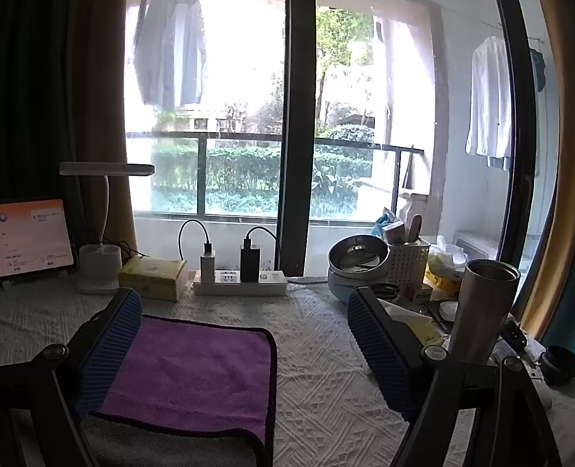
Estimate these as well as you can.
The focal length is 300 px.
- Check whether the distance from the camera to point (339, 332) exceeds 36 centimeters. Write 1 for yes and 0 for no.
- 1
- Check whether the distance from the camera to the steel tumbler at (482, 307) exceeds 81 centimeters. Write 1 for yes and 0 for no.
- 0
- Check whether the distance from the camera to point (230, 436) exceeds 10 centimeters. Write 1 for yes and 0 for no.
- 1
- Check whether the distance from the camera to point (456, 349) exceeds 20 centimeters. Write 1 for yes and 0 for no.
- 1
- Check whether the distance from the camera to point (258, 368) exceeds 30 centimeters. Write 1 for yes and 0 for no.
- 1
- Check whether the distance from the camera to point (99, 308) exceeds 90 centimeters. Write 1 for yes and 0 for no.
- 0
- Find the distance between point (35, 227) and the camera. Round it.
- around 50 centimeters
